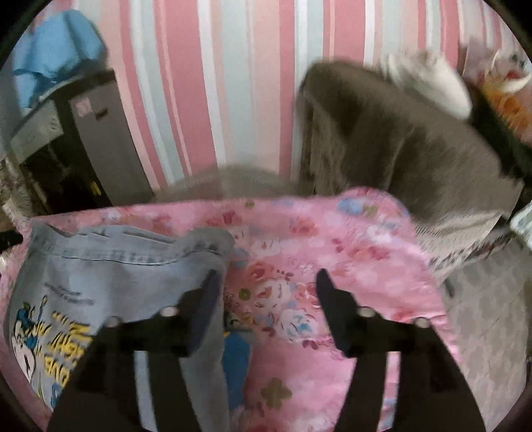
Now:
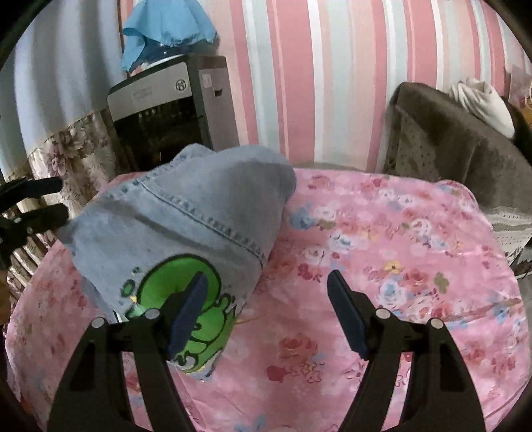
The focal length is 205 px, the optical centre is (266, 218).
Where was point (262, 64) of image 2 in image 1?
[149, 69]
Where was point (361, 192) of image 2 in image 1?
hidden
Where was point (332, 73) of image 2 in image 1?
[225, 63]
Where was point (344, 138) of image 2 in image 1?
[248, 135]
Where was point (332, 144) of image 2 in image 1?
[235, 144]
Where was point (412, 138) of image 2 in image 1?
[324, 130]
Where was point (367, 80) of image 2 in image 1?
[270, 65]
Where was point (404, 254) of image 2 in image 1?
hidden
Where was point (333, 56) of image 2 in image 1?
[226, 44]
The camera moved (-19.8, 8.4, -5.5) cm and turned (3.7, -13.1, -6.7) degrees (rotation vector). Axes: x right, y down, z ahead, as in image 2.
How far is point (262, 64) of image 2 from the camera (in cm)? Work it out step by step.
Same point in image 1: (149, 69)
Lens distortion: too large to triangulate
Estimated depth ~ 61.4 cm
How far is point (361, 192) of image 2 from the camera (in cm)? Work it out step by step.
Same point in image 1: hidden, so can't triangulate
Estimated depth ~ 33.8 cm
